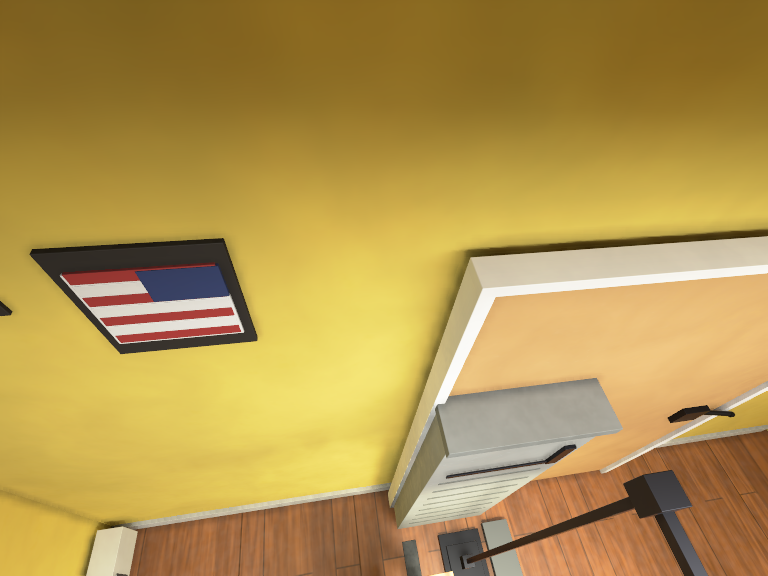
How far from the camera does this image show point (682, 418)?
68.11 inches

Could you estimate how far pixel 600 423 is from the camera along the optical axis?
1.148m

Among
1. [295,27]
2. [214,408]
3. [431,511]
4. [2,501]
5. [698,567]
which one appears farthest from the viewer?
[431,511]

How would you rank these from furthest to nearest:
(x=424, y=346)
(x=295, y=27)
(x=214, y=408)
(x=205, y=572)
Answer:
(x=205, y=572) > (x=214, y=408) > (x=424, y=346) > (x=295, y=27)

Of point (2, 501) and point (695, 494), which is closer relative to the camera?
point (2, 501)

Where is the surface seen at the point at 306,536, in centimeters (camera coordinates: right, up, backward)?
(-44.2, -141.8, -227.5)

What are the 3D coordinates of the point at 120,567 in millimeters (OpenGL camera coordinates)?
(-1295, -1374, -1960)

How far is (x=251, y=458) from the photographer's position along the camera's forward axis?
1647 millimetres

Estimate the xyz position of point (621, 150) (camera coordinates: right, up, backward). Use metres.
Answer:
(0.404, 0.234, -0.678)

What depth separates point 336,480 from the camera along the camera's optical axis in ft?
7.066

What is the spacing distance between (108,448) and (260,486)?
0.871 meters

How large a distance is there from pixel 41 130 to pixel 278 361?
695mm

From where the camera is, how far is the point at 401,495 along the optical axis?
2.029 metres

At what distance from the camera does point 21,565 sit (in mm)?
1550

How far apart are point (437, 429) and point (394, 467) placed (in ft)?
3.496

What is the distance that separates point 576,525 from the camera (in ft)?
3.655

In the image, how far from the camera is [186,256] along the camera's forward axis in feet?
2.290

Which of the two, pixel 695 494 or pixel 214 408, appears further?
pixel 695 494

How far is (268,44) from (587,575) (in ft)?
9.548

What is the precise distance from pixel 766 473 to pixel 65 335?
3890 millimetres

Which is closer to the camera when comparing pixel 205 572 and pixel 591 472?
pixel 205 572

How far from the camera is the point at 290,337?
975mm

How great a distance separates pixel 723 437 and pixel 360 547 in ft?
8.589
